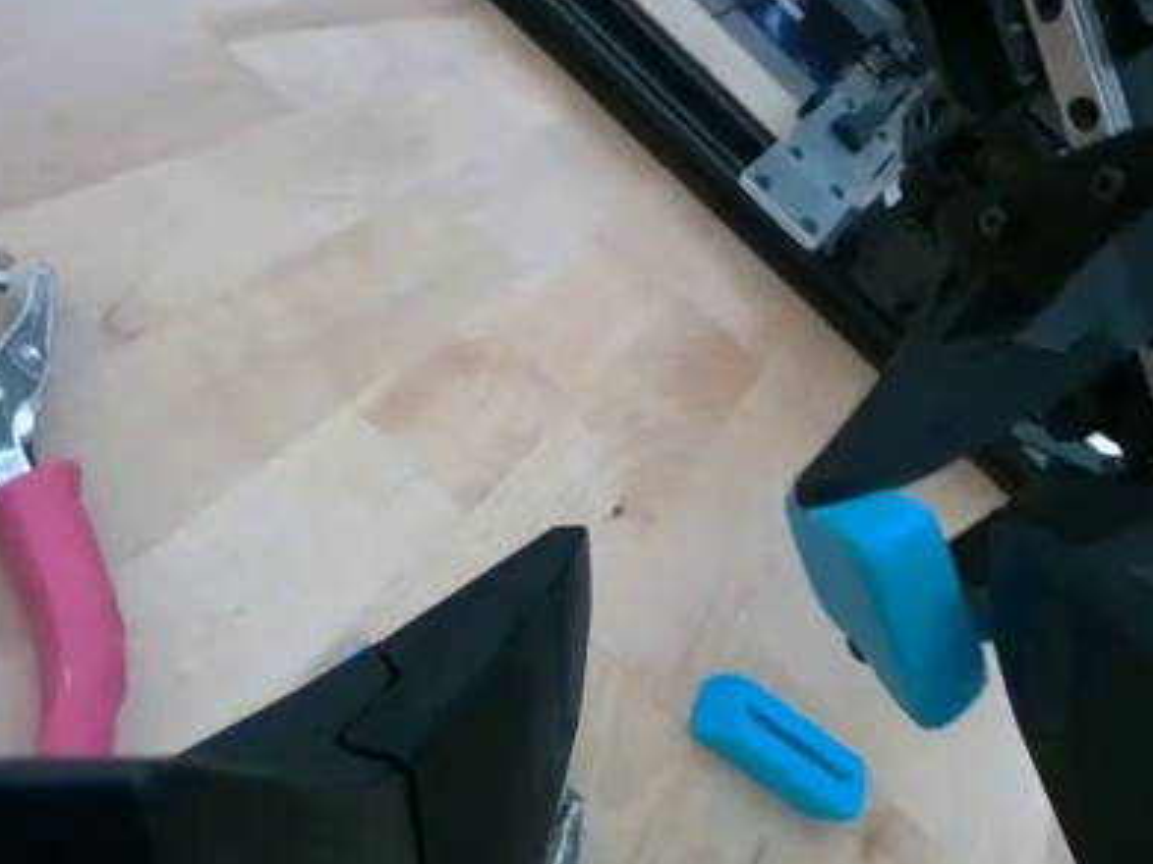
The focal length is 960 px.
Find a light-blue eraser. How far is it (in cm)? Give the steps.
Position in the image: (750, 723)
Edges: (699, 693), (862, 805)
Size in pixels = sqrt((862 - 699)**2 + (805 - 693)**2) = 198 px
Physical size ~ 6.0 cm
Depth = focal length * physical size / size in pixels = 960 * 6.0 / 198 = 29.1 cm
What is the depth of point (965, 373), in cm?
13.8
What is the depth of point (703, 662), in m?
0.298
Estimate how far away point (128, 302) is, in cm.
25.3
